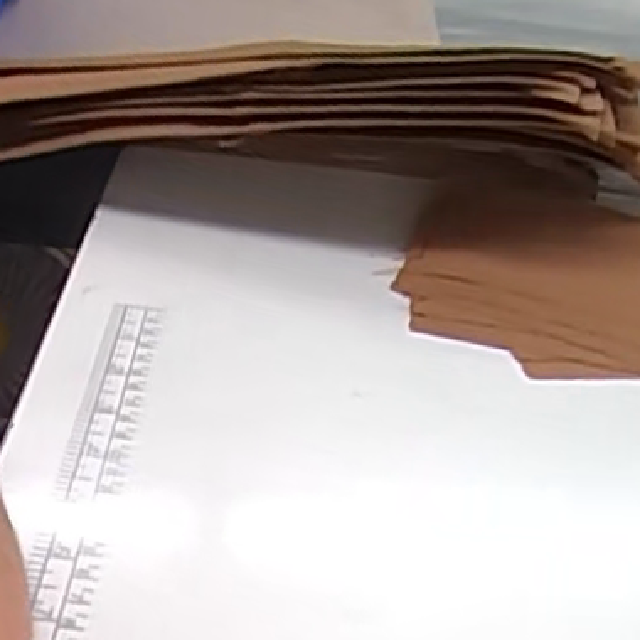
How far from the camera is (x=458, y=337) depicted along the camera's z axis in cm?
49.1

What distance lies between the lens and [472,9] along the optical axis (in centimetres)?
95.5

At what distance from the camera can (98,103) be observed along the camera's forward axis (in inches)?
20.61

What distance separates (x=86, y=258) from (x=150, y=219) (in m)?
0.051

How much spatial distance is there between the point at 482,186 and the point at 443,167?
27 mm

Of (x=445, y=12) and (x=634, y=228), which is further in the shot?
(x=445, y=12)

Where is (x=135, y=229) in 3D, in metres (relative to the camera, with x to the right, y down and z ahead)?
(-0.091, -0.045, 0.522)

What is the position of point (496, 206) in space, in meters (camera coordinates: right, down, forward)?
(0.095, -0.061, 0.568)

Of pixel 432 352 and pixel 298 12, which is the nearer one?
pixel 432 352

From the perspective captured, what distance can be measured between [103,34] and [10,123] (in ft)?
1.153

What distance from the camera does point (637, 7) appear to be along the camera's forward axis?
3.204 feet

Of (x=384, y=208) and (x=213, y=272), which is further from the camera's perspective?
(x=384, y=208)

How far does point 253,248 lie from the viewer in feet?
1.712

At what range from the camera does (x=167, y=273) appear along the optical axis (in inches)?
19.31

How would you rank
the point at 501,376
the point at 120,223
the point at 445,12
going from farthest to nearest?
the point at 445,12, the point at 120,223, the point at 501,376

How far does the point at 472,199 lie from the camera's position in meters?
0.570

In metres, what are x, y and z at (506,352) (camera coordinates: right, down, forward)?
(0.083, 0.015, 0.476)

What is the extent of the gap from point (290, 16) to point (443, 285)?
0.401 m

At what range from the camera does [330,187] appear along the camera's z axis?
612 millimetres

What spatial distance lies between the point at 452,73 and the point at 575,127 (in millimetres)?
65

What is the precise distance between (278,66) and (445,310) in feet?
0.493

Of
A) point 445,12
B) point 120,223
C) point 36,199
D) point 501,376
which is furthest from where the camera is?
point 445,12

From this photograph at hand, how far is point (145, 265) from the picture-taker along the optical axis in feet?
1.627
